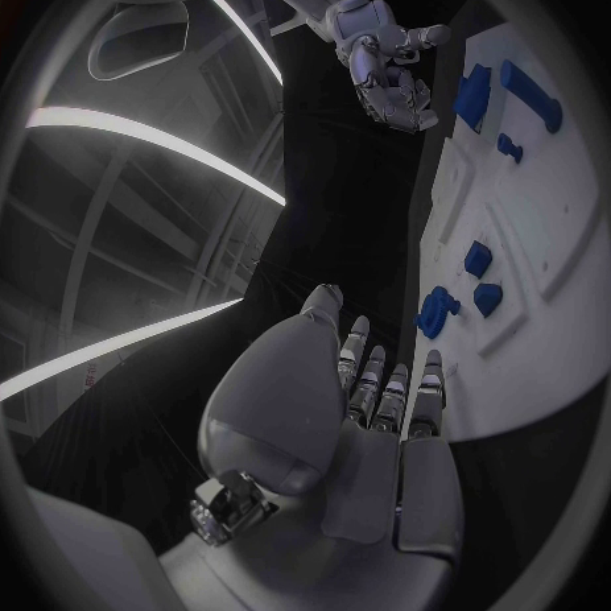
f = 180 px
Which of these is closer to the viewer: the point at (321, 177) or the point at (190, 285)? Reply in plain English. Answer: The closer one is the point at (321, 177).
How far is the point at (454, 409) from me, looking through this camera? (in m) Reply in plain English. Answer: That's 0.12 metres.
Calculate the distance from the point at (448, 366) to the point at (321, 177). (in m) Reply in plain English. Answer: Straight line: 1.38 metres.
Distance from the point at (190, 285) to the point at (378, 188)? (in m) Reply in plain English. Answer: I get 2.18 metres.
